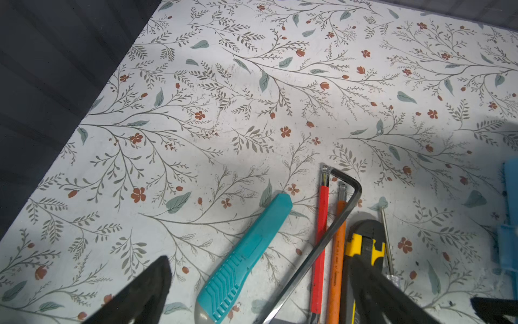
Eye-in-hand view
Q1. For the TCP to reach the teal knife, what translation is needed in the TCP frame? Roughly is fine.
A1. 40 mm to the left, 109 mm down, 48 mm forward

